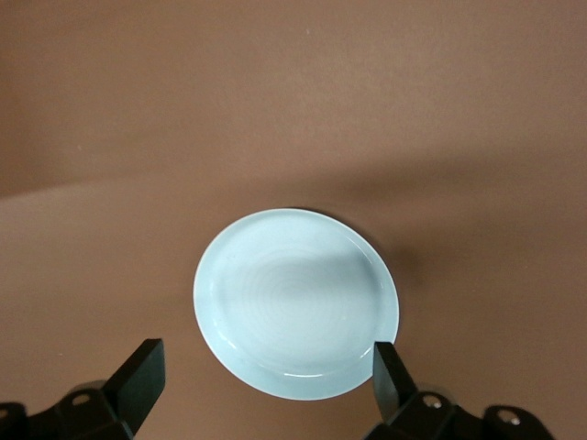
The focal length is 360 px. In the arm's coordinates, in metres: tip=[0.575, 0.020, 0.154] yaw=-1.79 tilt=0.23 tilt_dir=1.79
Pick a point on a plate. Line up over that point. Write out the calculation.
Plate: at (296, 297)
Spot straight below the gripper: (318, 252)
Gap right in the picture ≈ -0.021 m
Gap up in the picture ≈ -0.046 m
Picture right, in the arm's axes = (cos(yaw), sin(yaw)) = (cos(-1.79), sin(-1.79)) = (-0.217, -0.976)
Picture up, in the arm's axes = (-sin(yaw), cos(yaw)) = (0.976, -0.217)
Move = gap right × picture right + gap up × picture up = -0.021 × (-0.217, -0.976) + (-0.046) × (0.976, -0.217) = (-0.040, 0.030) m
Goal = tip + move = (0.575, 0.020) + (-0.040, 0.030) = (0.535, 0.050) m
Distance to move = √((-0.040)² + 0.030²) = 0.050 m
Lined up already (within 0.02 m)? 0.050 ≥ 0.02, so no
